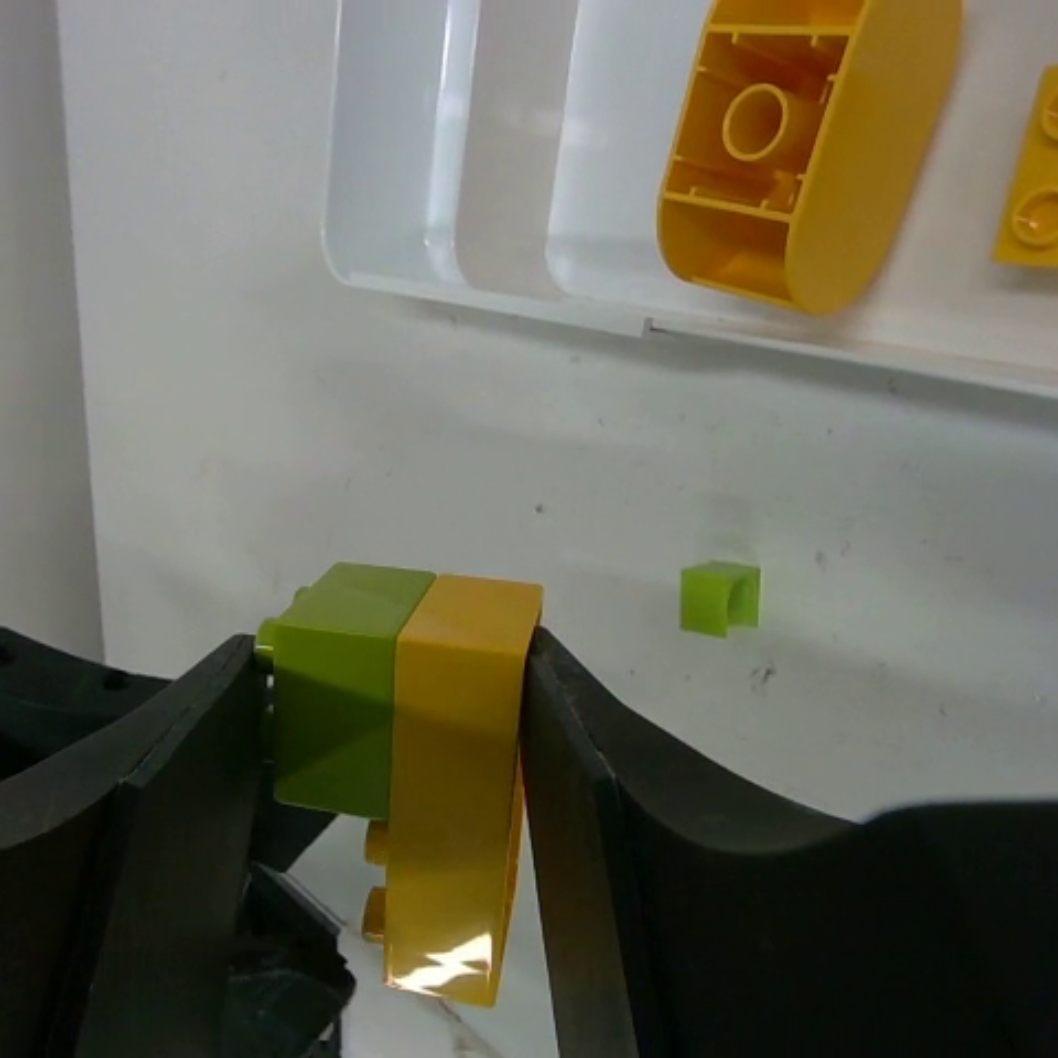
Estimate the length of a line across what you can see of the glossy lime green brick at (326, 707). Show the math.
True size ≈ 4.2 cm
Endpoints: (306, 807), (355, 565)
Size in pixels = √((355 − 306)² + (807 − 565)²) = 247 px
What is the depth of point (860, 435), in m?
0.195
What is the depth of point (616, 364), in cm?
24.7
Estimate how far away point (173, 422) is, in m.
0.503
